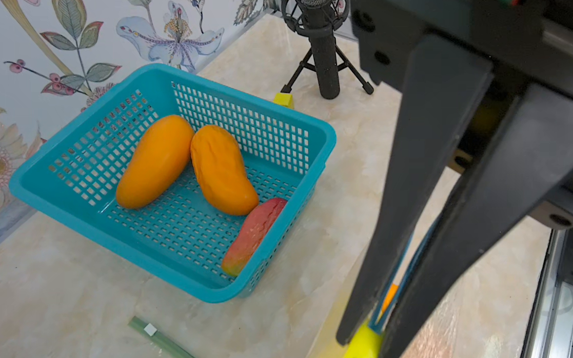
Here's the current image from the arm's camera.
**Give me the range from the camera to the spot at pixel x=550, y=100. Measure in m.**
0.070 meters

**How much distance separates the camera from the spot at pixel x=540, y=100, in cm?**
7.1 centimeters

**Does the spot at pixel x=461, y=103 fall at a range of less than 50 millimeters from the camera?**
no

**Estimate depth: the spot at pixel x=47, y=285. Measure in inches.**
20.7 inches

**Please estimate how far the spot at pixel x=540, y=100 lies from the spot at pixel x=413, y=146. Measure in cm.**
3.0 centimeters

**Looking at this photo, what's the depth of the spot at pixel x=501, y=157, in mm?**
76 millimeters

